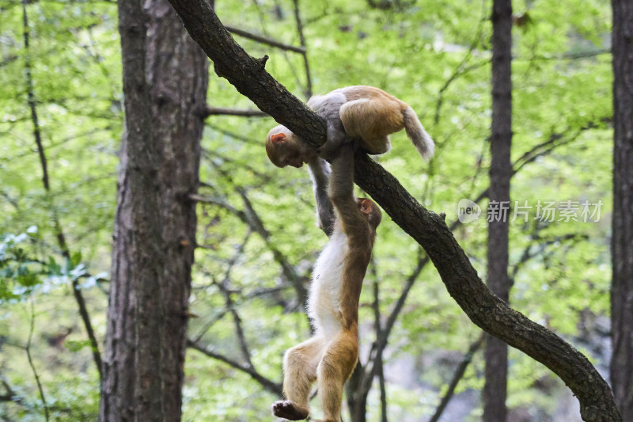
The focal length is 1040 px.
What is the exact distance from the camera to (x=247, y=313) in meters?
20.6

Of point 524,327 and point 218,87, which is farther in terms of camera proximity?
point 218,87

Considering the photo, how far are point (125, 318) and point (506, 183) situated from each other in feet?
14.8

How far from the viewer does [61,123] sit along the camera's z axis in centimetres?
1337

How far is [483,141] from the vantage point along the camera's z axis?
1546cm

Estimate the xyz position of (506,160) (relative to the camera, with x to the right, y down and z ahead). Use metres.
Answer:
(2.06, -0.55, 11.28)

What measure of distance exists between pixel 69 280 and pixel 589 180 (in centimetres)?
1101

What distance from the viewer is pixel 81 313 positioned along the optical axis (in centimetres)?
1320

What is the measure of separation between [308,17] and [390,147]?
10391mm

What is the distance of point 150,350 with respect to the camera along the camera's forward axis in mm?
7125

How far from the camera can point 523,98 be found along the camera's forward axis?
1425 cm

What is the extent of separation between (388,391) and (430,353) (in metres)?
10.1

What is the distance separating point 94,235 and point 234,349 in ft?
36.9

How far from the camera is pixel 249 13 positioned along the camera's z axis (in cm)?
1570

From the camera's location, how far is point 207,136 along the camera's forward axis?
16.2m

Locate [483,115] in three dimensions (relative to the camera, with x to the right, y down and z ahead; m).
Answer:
(2.50, -1.42, 15.53)

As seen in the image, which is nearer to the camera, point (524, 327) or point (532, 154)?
point (524, 327)

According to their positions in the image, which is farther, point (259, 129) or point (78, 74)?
point (259, 129)

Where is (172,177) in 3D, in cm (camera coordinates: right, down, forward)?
(-149, -34, 1069)

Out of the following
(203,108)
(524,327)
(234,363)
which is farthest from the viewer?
(234,363)

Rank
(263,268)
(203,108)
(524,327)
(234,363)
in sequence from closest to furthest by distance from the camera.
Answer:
(524,327) < (203,108) < (234,363) < (263,268)

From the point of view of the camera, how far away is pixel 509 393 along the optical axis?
2233cm

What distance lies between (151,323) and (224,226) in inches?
352
